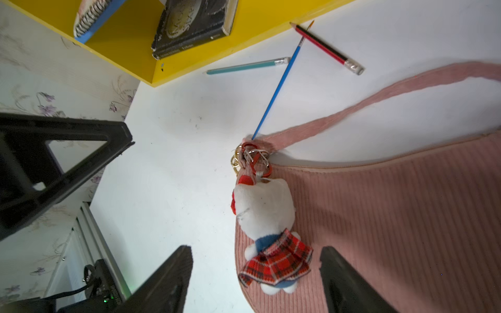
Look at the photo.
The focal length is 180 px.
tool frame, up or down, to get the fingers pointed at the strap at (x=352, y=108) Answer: Up.
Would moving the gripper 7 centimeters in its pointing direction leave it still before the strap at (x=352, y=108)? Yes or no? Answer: Yes.
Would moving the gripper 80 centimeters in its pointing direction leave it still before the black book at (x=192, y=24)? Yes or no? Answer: No.
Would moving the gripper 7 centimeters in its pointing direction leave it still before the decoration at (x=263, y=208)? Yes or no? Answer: No.
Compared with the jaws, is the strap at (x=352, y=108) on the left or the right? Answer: right
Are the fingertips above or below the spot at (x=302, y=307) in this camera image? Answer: Above.
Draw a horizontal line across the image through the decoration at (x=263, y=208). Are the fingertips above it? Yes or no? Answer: No.
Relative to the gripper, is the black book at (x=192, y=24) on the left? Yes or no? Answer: Yes.
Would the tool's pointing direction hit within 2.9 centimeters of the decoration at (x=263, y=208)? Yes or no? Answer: Yes.
